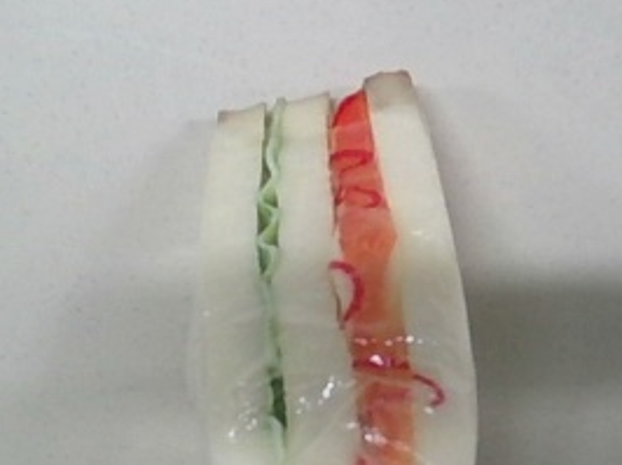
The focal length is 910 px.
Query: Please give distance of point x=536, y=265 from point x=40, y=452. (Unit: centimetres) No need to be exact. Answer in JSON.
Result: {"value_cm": 14}
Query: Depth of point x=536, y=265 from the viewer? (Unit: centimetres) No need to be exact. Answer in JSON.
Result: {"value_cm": 23}
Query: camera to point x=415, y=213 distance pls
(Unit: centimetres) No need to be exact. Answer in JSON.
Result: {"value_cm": 19}
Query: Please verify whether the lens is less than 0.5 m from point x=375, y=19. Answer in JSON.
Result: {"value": true}
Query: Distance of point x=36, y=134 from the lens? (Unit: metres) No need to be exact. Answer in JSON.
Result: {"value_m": 0.23}
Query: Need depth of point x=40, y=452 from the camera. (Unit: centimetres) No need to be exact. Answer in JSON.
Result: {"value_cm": 24}
